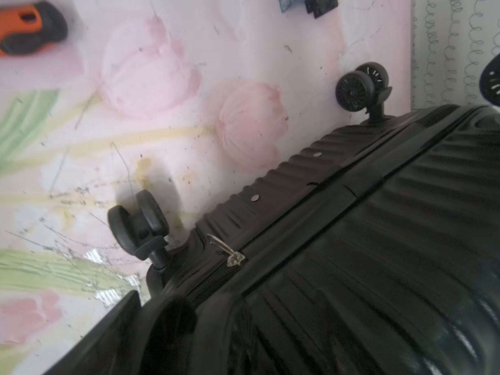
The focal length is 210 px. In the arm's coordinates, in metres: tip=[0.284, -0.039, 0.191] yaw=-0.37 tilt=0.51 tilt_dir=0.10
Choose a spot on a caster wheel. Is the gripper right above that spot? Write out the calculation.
Caster wheel: at (354, 91)
Going straight down, the gripper lands at: (161, 193)
Offset right in the picture ≈ 0.270 m
Offset up in the picture ≈ 0.117 m
Picture right, in the arm's axes = (cos(yaw), sin(yaw)) = (cos(-0.37), sin(-0.37)) = (0.932, -0.362)
Picture up, in the arm's axes = (-sin(yaw), cos(yaw)) = (0.362, 0.932)
Move = offset right × picture right + offset up × picture up = 0.270 × (0.932, -0.362) + 0.117 × (0.362, 0.932) = (0.294, 0.011) m
Goal = tip + move = (0.284, -0.039) + (0.294, 0.011) = (0.578, -0.028) m
Distance to move = √(0.294² + 0.011²) = 0.294 m
Lined up (within 0.02 m)? 0.294 ≥ 0.02, so no
